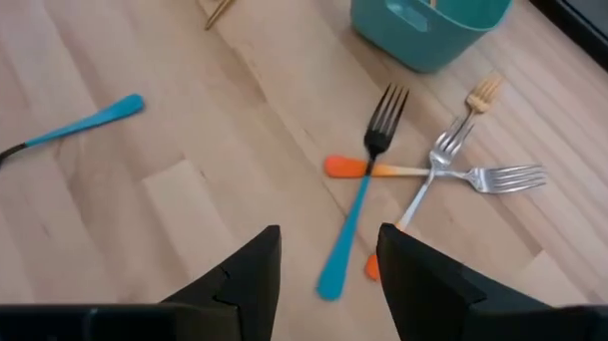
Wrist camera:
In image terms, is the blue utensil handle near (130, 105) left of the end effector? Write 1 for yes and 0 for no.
1
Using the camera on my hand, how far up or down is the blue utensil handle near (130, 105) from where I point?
1.9 cm up
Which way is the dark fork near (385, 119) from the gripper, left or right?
Right
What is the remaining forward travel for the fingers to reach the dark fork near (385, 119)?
23.0 cm
